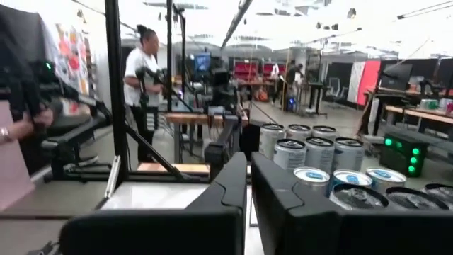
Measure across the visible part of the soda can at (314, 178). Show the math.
Real size ≈ 5.3 cm
Edges: (295, 169), (328, 186)
Size in the image = √((328 − 295)² + (186 − 169)²) = 37 px
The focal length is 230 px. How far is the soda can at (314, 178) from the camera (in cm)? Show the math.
Distance from the camera = focal length × real size / size in the image = 230 × 5.3 / 37 = 32.9 cm
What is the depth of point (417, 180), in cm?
274.8
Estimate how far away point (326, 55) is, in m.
5.00
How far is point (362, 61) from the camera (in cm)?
484.8
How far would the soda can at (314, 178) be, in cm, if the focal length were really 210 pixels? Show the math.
Distance from the camera = focal length × real size / size in the image = 210 × 5.3 / 37 = 30.1 cm
